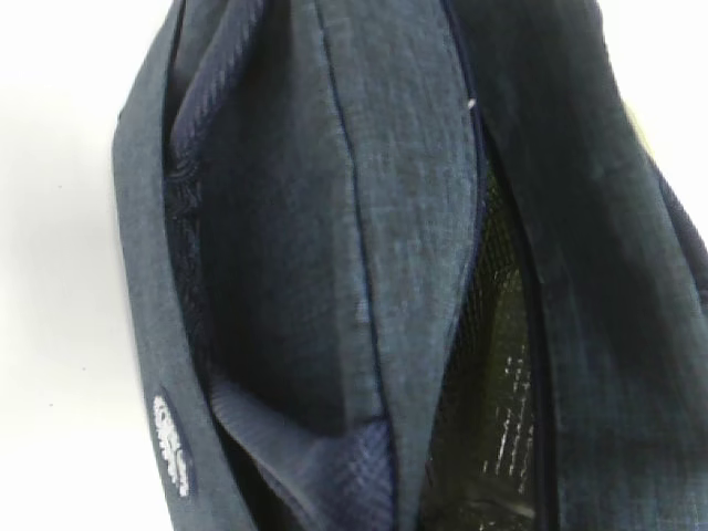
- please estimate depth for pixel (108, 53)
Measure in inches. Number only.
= 12.3
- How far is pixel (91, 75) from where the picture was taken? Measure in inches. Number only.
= 12.1
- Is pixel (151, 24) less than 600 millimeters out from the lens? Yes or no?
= yes
